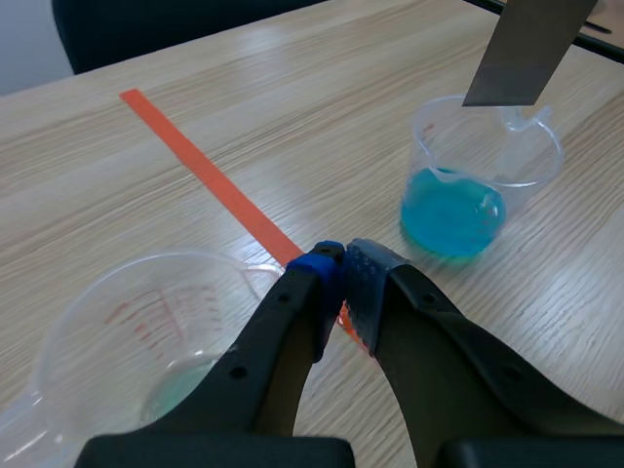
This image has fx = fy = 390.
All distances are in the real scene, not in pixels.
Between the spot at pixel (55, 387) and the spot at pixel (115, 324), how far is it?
approximately 4.2 centimetres
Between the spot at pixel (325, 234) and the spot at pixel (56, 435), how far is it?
approximately 20.4 centimetres
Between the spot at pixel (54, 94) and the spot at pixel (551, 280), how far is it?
approximately 49.4 centimetres
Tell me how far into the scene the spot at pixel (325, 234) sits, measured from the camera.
approximately 29.7 centimetres
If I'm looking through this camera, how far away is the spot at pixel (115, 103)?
approximately 38.9 centimetres
